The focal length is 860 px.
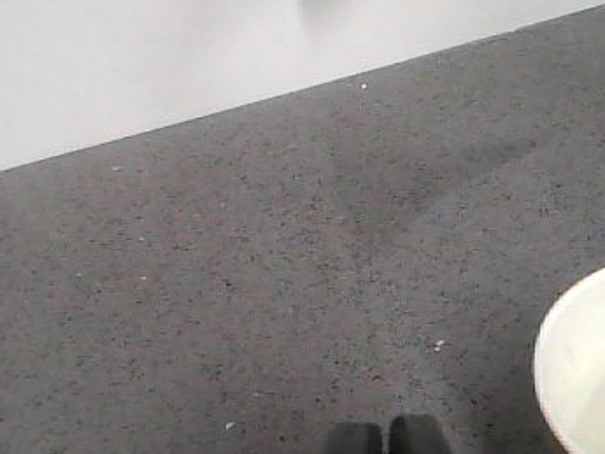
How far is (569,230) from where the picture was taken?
45.2cm

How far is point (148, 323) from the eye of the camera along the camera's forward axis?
0.461 meters

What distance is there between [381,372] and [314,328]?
0.153 ft

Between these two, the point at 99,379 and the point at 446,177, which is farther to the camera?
the point at 446,177

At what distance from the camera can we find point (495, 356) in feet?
1.302

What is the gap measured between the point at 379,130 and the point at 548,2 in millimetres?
174

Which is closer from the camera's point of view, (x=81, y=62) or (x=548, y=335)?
(x=548, y=335)

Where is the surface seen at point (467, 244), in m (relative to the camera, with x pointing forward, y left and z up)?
(0.460, -0.089, -0.009)

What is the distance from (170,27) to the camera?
574mm

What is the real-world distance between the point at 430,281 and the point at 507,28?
0.263 m

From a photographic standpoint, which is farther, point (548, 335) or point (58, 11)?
point (58, 11)

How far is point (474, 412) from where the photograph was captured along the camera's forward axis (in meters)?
0.375

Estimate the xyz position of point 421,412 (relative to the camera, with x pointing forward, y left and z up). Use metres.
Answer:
(0.380, -0.053, -0.083)

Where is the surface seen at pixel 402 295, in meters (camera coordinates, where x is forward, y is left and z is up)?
(0.440, -0.052, -0.035)

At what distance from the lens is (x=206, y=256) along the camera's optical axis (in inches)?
19.43

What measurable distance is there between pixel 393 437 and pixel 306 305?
0.329m

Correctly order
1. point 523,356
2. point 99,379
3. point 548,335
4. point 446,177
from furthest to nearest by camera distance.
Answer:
point 446,177 > point 99,379 > point 523,356 > point 548,335

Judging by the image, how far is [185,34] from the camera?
0.579 m

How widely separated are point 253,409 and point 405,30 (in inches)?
12.64

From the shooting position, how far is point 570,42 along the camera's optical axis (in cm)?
59.3

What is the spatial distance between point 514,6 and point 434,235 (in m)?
0.233

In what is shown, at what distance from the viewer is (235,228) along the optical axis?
0.508 m

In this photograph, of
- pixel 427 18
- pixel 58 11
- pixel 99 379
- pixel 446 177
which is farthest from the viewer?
pixel 427 18
